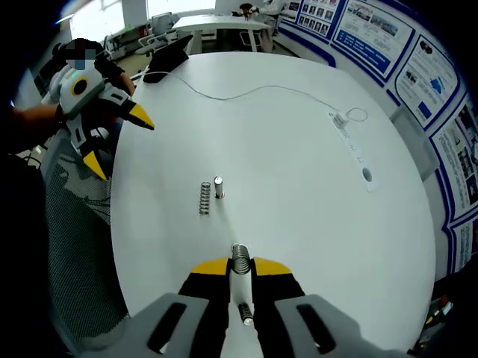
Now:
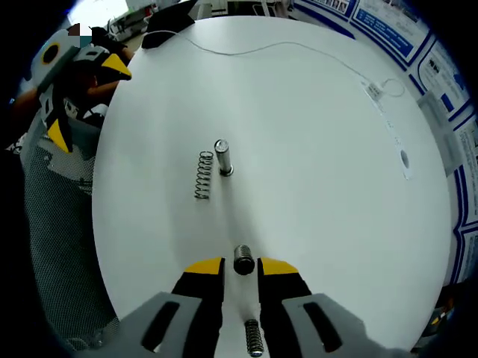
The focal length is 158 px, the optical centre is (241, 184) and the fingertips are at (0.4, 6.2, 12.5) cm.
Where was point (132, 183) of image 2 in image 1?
[148, 204]
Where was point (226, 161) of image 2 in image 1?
[220, 189]
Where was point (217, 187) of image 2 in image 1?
[214, 206]
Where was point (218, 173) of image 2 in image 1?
[214, 197]
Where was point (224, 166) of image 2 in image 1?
[218, 192]
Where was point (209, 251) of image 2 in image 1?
[210, 254]
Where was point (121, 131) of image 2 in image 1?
[134, 162]
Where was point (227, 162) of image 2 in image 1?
[220, 190]
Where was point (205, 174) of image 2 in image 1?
[205, 197]
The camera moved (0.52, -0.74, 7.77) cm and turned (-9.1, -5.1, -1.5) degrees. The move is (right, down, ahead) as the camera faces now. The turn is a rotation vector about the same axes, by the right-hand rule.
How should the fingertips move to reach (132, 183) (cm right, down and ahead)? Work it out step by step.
In image 1: (148, 204)
Lens distortion: too large to triangulate
Estimated depth ≈ 17.1 cm
Right of the camera ≈ -14.3 cm
Down from the camera ≈ -0.1 cm
From the fingertips = (right, down, depth) − fingertips = (-14.3, -0.1, 17.1) − (0.4, 6.2, 12.5) = (-14.7, -6.3, 4.6) cm
Would the fingertips close on that exact spot? no
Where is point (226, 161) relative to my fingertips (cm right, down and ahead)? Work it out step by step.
In image 1: (220, 189)
Lens distortion: small
With the camera's turn undone = (220, 189) rotated by (9.1, 5.1, 1.5) degrees = (234, 163)
Parallax in x = 234 − 226 = 8 px, too small to triangulate
Estimated depth ≈ 14.2 cm
Right of the camera = (x − centre x) × depth ÷ focal length = (226 − 241) × 14.2 ÷ 158 = -1.3 cm
Down from the camera = (y − centre y) × depth ÷ focal length = (161 − 184) × 14.2 ÷ 158 = -2.1 cm
From the fingertips = (right, down, depth) − fingertips = (-1.3, -2.1, 14.2) − (0.4, 6.2, 12.5) = (-1.7, -8.3, 1.7) cm
Would the fingertips close on that exact spot? no
